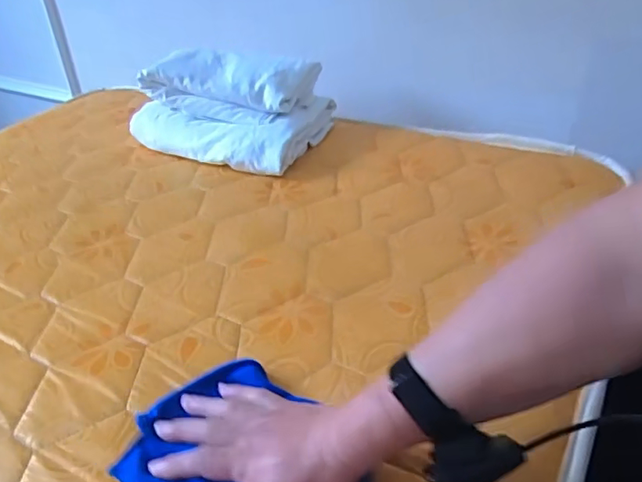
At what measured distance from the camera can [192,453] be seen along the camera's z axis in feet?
1.44

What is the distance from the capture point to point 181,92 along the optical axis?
0.92 meters

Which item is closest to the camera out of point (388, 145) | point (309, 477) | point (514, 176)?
point (309, 477)

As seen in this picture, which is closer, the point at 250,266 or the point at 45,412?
the point at 45,412

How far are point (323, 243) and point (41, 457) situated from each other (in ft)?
1.32

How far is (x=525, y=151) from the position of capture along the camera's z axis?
2.970 ft

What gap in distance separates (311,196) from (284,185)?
0.06m

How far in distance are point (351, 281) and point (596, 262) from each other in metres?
0.34

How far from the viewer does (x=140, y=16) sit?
1400mm

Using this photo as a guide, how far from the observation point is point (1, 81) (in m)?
1.79

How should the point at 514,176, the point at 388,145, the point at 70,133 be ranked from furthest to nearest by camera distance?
the point at 70,133 → the point at 388,145 → the point at 514,176

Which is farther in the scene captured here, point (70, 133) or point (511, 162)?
point (70, 133)

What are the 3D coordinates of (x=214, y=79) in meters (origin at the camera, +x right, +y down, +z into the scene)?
(-0.186, -0.278, 0.924)

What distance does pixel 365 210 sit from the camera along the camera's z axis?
0.77 metres

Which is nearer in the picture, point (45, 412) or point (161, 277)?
point (45, 412)

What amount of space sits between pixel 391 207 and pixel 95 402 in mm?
466

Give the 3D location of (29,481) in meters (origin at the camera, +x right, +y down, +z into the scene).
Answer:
(-0.255, 0.210, 0.431)

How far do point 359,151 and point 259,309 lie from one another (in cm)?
41.1

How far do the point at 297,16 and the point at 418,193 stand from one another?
0.72 m

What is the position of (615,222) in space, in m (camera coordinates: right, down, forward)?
(0.166, -0.009, 0.320)

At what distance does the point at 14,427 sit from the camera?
48.0cm

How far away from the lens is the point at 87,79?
5.387 ft

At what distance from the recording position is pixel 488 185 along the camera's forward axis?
0.80m
